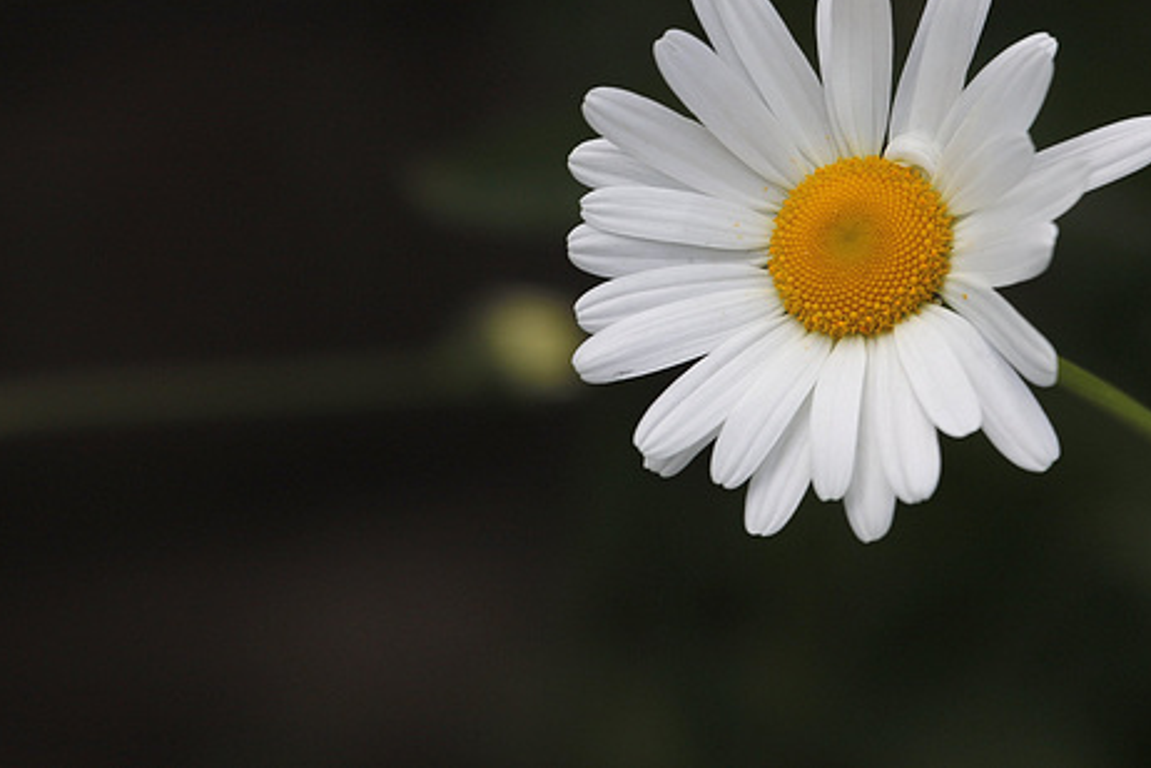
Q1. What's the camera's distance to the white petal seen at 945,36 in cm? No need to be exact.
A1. 18

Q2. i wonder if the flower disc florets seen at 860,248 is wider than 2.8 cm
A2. no

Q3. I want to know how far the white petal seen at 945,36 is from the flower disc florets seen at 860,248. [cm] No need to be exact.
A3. 2

